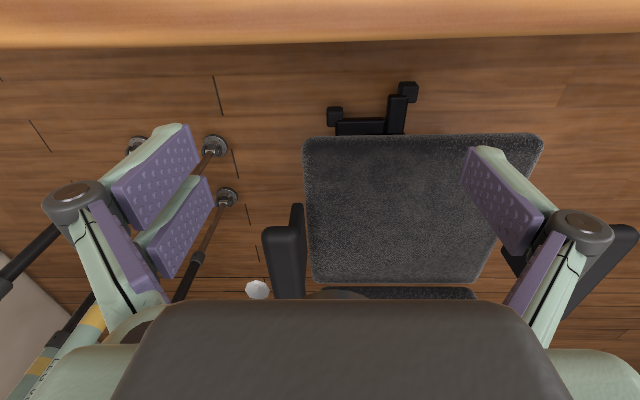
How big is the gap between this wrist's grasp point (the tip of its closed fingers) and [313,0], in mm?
168

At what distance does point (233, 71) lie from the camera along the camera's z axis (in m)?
0.954

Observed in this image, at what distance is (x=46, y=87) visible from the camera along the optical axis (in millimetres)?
1004

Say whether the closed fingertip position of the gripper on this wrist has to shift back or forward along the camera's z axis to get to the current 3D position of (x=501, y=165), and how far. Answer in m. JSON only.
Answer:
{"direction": "back", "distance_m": 0.023}

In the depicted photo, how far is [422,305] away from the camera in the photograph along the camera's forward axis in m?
0.023

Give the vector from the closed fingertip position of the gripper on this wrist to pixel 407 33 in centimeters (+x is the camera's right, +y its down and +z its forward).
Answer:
(6.8, -12.4, 10.4)

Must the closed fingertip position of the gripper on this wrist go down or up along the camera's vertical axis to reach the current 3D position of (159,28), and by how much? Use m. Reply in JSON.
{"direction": "up", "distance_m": 0.128}

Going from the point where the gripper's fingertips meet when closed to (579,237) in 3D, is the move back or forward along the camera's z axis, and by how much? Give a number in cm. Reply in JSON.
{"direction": "back", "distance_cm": 5.4}

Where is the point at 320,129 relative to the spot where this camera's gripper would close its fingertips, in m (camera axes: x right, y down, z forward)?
(-0.003, -0.253, 0.944)

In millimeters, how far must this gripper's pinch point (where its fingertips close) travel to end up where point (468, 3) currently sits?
199

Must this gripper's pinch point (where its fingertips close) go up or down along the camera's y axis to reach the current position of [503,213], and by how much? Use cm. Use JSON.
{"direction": "down", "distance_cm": 2.1}

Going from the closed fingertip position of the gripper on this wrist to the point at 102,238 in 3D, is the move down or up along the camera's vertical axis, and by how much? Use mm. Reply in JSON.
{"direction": "down", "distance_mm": 25}

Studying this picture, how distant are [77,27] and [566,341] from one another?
2915 millimetres

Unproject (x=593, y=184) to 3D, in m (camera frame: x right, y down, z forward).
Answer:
(1.163, -0.066, 1.198)

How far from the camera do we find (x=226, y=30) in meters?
0.237

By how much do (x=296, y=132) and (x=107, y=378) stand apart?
1087 millimetres

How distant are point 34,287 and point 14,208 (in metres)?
0.661

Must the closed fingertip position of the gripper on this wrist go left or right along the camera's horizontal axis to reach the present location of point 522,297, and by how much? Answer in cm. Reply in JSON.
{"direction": "right", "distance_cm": 4.2}

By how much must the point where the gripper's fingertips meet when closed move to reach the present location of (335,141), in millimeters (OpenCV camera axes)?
(28, -108, 468)

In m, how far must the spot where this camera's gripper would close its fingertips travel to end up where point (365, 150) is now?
0.480
